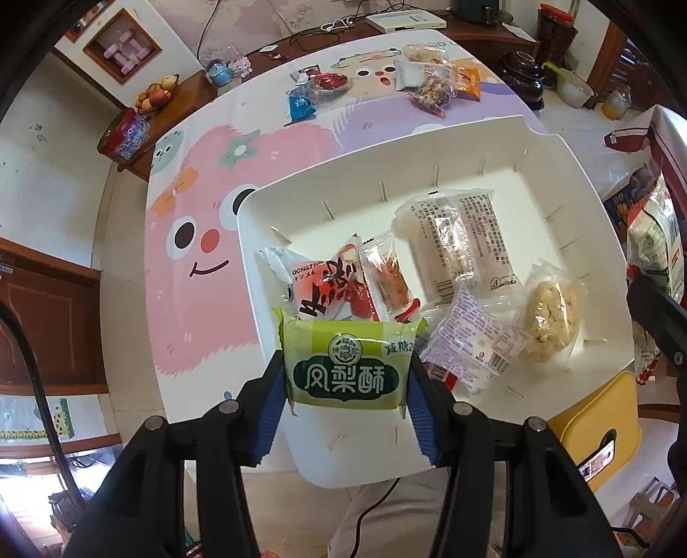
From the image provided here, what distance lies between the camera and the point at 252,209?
21.4 centimetres

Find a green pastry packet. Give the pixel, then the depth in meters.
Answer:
(349, 363), 0.105 meters

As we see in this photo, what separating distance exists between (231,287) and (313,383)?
0.750 ft

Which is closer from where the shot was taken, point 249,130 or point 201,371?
point 201,371

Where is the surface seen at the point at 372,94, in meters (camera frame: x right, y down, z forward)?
(0.044, -0.286, 0.304)

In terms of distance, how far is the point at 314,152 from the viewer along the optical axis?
0.993 ft

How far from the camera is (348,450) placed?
0.683 ft

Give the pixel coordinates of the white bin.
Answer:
[570, 180]

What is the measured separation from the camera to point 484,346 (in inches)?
7.06

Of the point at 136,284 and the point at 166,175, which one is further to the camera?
the point at 136,284

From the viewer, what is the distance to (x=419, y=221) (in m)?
0.216

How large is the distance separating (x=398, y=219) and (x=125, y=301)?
172.5cm

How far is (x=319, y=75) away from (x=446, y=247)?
0.316 m

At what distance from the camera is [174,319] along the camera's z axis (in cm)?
31.1

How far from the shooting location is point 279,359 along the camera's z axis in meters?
0.105

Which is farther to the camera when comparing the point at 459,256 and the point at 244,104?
the point at 244,104

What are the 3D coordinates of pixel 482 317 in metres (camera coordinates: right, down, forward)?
(0.108, 0.020, 0.181)

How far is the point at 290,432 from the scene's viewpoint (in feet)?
0.555

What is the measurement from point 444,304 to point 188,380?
31.7cm
